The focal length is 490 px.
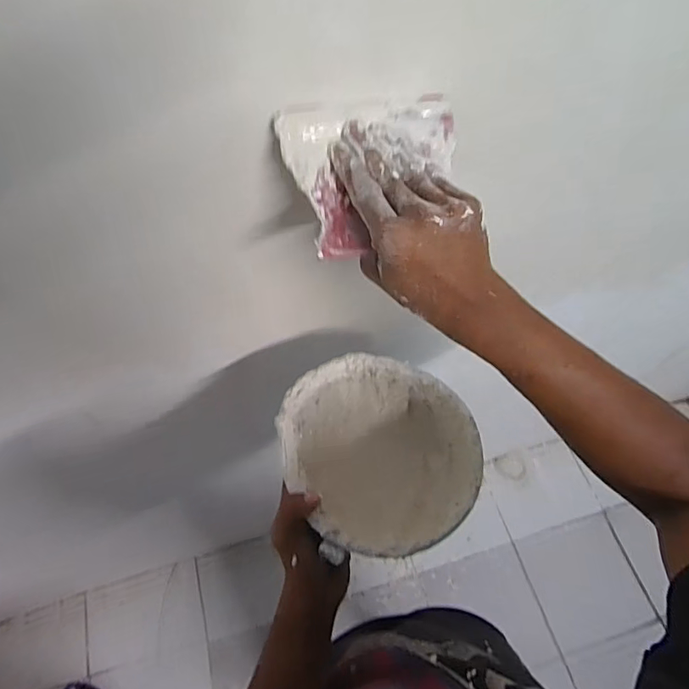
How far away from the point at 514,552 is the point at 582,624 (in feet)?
0.757

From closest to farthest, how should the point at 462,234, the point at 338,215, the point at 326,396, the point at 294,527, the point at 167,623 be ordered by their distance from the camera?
the point at 462,234 < the point at 338,215 < the point at 294,527 < the point at 326,396 < the point at 167,623

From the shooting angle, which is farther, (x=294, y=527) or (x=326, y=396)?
(x=326, y=396)

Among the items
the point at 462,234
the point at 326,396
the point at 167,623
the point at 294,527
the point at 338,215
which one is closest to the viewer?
the point at 462,234

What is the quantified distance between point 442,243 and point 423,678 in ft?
1.026

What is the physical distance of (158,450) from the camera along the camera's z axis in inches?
48.72

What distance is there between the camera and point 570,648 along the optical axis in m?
1.284

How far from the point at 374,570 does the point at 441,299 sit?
120.7 centimetres

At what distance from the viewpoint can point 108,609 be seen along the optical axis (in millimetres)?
1294

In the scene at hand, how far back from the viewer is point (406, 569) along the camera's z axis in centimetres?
135.5

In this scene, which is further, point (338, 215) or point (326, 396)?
point (326, 396)

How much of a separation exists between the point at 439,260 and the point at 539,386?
12.0 centimetres

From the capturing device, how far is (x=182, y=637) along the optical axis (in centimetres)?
126.7

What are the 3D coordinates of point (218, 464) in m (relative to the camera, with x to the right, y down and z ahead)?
(-0.332, 0.317, 1.303)

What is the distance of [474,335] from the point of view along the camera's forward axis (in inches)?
13.50

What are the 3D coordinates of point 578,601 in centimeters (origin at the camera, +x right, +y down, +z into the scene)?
(62.4, 68.5, 131.9)

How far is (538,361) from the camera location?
1.112ft

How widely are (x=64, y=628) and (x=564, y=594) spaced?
131.5 cm

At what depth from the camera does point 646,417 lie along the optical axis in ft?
1.132

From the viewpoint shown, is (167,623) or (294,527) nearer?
(294,527)

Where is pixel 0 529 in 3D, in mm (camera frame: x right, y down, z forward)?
(-841, 451, 1209)

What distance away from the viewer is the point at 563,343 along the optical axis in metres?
0.347

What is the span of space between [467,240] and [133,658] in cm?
141.8
